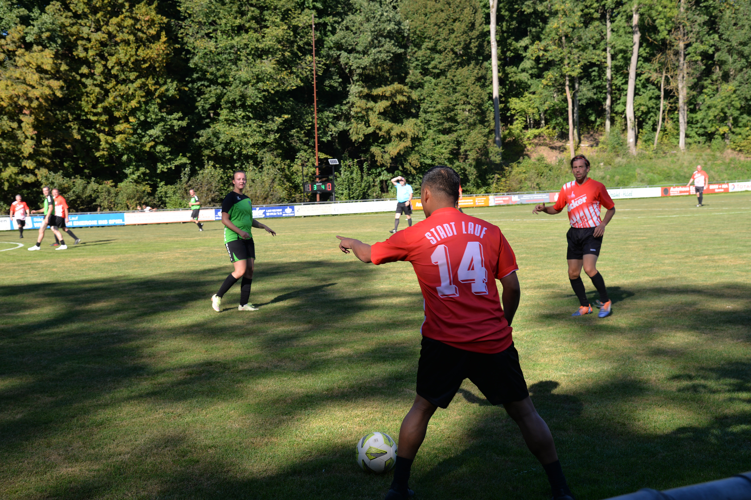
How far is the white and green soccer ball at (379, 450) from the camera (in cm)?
393.9
